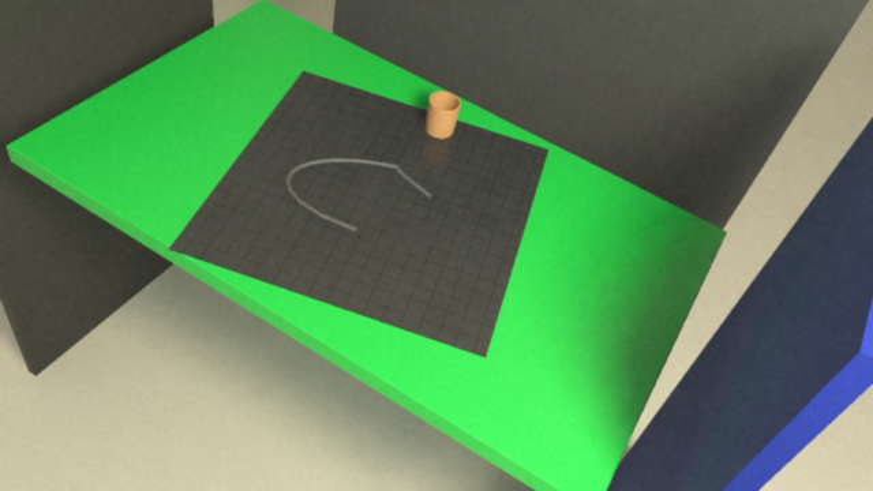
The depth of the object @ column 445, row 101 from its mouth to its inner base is 5 cm.
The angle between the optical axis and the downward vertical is 43°.
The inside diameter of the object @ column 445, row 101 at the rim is 4 cm.
